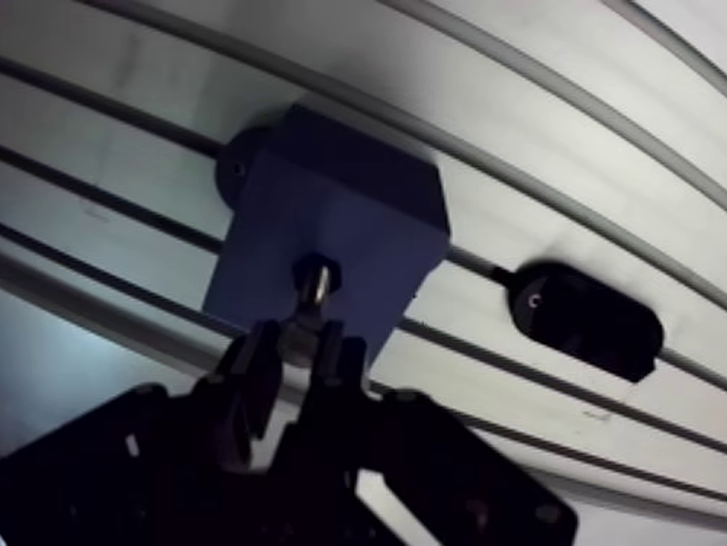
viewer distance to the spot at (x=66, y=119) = 9.9 inches
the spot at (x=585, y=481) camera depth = 14.7 inches
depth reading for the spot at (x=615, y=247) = 10.7 inches
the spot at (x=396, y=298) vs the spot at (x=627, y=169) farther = the spot at (x=627, y=169)
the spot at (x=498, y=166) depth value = 10.3 inches
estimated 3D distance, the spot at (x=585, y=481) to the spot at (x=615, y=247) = 7.9 inches
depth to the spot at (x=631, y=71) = 8.9 inches
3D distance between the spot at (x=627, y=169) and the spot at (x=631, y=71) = 2.0 inches
